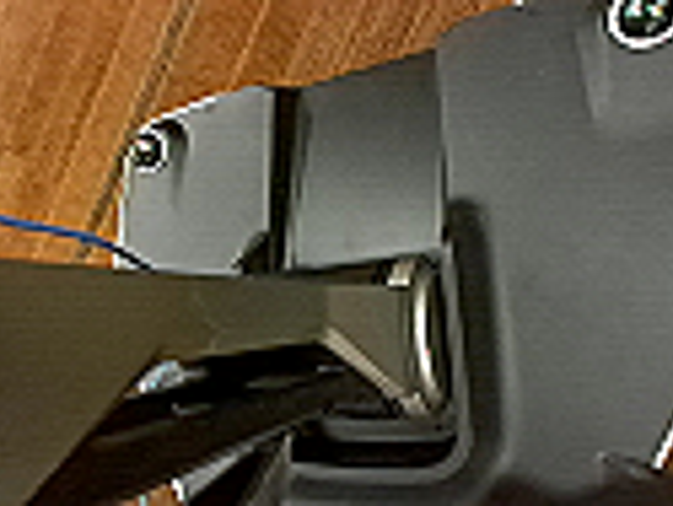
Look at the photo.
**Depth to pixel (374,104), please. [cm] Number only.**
50.8

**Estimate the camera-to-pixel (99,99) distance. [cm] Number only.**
107.8

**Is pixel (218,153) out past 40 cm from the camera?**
Yes

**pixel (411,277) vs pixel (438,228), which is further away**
pixel (438,228)

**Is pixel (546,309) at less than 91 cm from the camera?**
Yes

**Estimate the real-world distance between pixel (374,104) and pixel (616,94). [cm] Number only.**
22.8

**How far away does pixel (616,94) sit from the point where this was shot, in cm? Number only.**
38.5

